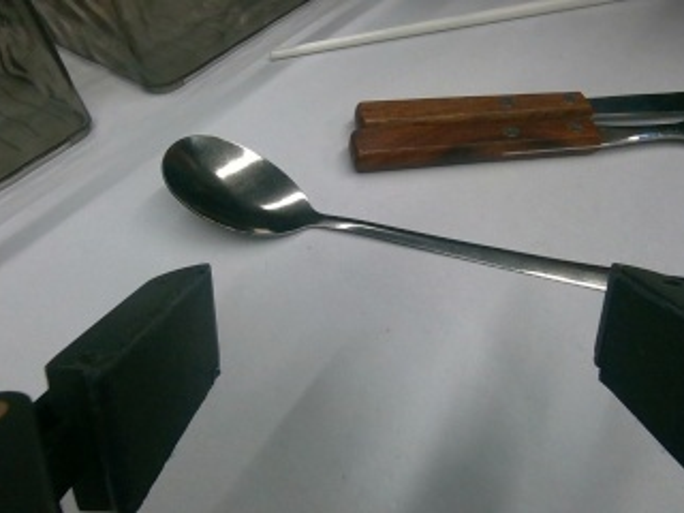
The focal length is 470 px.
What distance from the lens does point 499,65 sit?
224 mm

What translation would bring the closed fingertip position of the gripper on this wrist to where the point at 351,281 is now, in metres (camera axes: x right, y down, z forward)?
(-0.012, 0.000, 0.037)

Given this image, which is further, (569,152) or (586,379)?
(569,152)

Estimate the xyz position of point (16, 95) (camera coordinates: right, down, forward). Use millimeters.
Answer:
(-113, -56, 166)

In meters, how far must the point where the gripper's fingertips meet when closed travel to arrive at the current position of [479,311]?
0.042

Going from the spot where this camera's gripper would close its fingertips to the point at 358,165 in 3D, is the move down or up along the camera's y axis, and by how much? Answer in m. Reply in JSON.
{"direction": "up", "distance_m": 0.041}

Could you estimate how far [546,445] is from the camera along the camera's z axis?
118mm

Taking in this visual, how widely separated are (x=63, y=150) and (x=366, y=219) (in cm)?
12.4

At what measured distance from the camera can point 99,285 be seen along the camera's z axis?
0.150 m

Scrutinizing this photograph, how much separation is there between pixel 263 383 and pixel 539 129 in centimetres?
13.9

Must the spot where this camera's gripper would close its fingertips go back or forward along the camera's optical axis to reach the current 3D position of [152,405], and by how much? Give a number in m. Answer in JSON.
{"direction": "back", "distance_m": 0.044}

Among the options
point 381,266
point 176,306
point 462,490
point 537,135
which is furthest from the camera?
point 537,135

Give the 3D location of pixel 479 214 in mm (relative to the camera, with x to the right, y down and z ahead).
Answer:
(50, -15, 166)

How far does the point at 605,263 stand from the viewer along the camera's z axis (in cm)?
15.2

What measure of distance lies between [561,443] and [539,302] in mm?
43

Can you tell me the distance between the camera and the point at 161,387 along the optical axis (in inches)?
2.78

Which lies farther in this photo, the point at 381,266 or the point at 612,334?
the point at 381,266

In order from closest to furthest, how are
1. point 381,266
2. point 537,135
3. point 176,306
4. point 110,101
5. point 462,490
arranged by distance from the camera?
point 176,306 → point 462,490 → point 381,266 → point 537,135 → point 110,101

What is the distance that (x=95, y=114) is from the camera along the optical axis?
202mm

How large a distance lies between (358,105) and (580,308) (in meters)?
0.111

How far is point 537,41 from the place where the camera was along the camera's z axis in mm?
237

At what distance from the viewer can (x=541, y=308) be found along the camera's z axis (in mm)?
142

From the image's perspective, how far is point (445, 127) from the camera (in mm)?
177

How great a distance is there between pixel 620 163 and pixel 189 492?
7.47 inches

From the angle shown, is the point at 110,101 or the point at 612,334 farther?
the point at 110,101

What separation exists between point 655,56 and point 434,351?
21.0 centimetres

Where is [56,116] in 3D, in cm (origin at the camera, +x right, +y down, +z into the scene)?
(-10.8, -5.3, 18.1)
